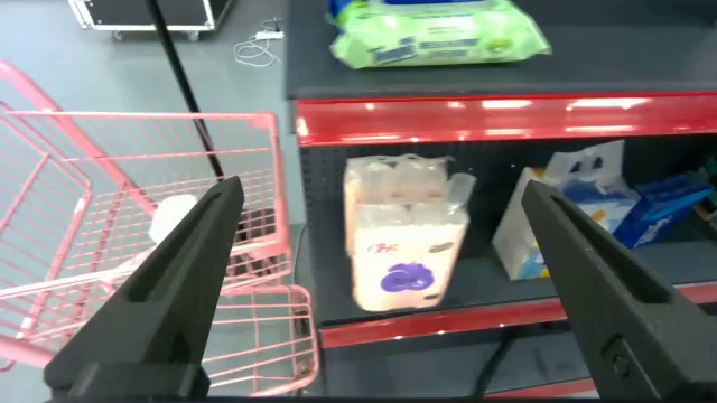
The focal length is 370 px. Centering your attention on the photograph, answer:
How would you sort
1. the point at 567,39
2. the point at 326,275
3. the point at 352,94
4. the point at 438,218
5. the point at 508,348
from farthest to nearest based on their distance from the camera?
the point at 508,348 → the point at 326,275 → the point at 438,218 → the point at 567,39 → the point at 352,94

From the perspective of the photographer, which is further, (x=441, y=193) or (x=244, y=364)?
(x=244, y=364)

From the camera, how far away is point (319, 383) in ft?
2.953

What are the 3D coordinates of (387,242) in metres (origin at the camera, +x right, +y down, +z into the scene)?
(0.041, 0.050, 0.506)

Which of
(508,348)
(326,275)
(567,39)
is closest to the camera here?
(567,39)

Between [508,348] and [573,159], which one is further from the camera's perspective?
[508,348]

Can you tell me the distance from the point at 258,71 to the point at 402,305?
1.945 metres

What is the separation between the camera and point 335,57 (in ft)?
1.143

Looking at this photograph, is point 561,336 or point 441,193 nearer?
point 441,193

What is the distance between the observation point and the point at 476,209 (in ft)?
2.539

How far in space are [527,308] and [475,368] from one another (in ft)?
1.238

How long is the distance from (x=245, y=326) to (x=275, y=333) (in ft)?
0.284

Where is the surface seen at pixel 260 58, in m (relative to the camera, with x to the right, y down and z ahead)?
(-0.590, -0.899, 2.249)

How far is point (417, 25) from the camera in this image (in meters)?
0.314

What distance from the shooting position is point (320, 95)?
0.304m

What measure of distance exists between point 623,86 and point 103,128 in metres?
2.070

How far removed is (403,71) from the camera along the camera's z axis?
0.330 m

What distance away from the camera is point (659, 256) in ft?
2.362

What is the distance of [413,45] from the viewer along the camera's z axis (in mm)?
320

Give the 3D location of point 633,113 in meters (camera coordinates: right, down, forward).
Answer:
(0.249, -0.083, 0.330)

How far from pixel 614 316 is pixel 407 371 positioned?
92.5cm

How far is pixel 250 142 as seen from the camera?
1.733 meters

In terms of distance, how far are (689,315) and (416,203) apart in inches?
17.07
